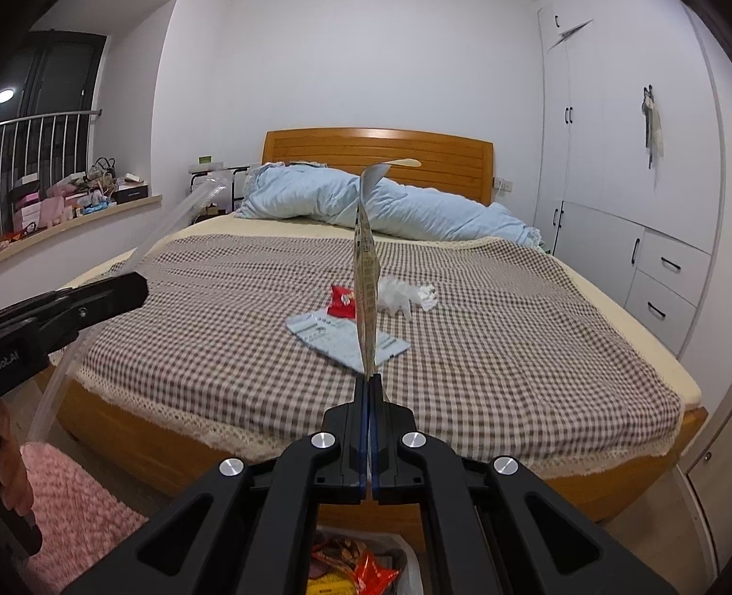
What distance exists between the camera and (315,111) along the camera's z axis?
1.957 m

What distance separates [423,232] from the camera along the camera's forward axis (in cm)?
107.6

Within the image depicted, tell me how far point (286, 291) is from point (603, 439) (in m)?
0.612

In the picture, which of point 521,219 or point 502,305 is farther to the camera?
point 521,219

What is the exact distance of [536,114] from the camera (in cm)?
174.0

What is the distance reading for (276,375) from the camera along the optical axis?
339 millimetres

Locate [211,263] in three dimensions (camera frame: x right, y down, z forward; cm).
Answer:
(-42.1, -9.4, 72.0)

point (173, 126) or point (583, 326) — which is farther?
point (173, 126)

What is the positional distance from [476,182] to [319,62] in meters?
1.602

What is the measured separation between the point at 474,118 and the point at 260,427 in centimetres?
238.6

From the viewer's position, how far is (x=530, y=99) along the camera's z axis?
1.696 metres

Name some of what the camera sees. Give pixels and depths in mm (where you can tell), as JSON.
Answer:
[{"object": "open trash bag", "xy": [365, 567]}, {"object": "red packet", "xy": [341, 302], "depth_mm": 503}, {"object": "checked bedspread", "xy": [489, 353], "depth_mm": 418}, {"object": "crumpled white tissue", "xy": [404, 293], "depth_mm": 540}, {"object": "flat pale green-and-white wrapper", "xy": [323, 336], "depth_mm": 423}, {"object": "pink rug", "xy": [70, 510]}]

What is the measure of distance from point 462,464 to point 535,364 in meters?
0.402

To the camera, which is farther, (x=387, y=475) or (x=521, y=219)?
(x=521, y=219)

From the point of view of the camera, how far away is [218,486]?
2.14 inches

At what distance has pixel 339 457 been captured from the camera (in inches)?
2.92

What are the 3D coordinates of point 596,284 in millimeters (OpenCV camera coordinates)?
(1263, -84, 1243)

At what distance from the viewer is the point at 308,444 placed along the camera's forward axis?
0.247 ft
